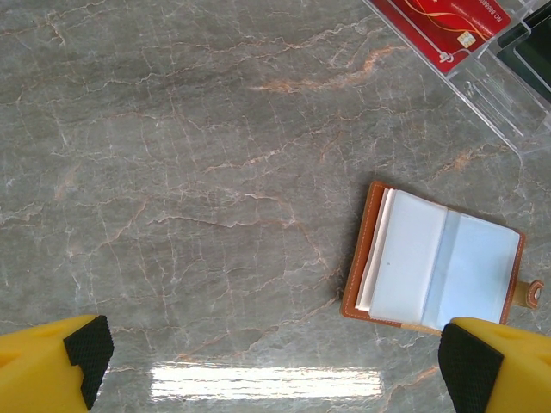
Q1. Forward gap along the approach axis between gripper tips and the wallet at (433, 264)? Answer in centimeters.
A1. 15.2 cm

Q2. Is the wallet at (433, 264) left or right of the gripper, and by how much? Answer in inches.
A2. 4.9 in to the right

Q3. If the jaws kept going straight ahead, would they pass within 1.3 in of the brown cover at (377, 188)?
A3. No

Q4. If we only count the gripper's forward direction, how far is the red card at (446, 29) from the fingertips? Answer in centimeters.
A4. 21.9 cm

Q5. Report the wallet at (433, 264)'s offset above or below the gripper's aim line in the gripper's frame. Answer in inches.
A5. 3.3 in down

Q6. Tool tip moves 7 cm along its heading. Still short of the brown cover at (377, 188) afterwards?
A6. Yes

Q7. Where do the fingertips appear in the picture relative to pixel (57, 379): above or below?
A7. Above

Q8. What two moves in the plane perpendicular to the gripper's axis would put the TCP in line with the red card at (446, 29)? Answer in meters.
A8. 0.128 m to the right and 0.083 m up

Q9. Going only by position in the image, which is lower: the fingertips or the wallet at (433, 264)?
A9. The fingertips

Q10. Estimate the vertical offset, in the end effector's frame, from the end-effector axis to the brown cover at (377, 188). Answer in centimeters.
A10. 2.6 cm down

